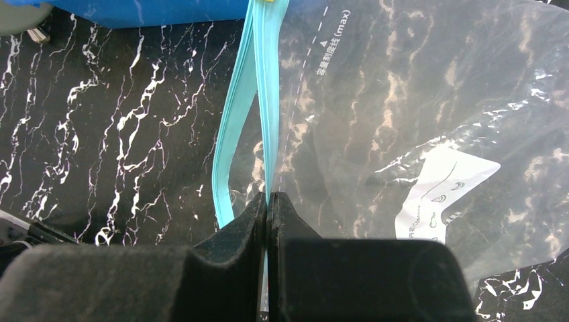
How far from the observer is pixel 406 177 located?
0.313 metres

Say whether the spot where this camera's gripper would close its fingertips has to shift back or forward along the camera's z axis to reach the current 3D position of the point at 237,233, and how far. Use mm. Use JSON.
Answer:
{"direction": "back", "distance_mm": 57}

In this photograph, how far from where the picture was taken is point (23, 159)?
0.462m

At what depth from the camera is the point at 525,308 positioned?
0.279 meters

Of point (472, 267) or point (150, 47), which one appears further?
point (150, 47)

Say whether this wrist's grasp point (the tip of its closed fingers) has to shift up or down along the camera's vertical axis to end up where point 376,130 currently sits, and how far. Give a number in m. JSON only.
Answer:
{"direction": "up", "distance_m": 0.054}

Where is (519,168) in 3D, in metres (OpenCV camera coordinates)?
(0.234, 0.004, 0.286)

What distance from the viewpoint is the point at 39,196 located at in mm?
449

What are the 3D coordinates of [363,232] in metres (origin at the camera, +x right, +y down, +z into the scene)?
(0.087, 0.076, 0.322)

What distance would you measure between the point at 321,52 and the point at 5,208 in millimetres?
549

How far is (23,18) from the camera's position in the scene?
1.321 feet

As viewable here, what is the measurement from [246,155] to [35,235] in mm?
371

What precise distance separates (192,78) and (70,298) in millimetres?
393

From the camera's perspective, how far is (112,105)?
1.381ft

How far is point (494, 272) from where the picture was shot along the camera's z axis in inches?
11.31

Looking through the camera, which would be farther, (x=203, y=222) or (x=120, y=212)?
(x=120, y=212)

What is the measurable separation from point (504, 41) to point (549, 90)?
0.065 m

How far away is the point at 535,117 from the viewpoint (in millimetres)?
285

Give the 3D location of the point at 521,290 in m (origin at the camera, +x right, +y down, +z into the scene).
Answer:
(0.230, 0.124, 0.281)

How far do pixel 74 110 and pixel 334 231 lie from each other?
0.423 metres

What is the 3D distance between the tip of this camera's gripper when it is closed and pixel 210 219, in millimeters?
244

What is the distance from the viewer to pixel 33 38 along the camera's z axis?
44.4 cm

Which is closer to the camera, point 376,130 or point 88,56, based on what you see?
point 376,130

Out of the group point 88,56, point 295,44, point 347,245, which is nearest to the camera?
point 347,245

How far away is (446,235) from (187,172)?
0.314 meters

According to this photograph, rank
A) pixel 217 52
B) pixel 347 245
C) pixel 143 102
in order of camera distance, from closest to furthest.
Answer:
pixel 347 245 < pixel 217 52 < pixel 143 102

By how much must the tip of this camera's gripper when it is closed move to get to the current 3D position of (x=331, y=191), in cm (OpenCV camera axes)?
(6.2, 1.4, 18.4)
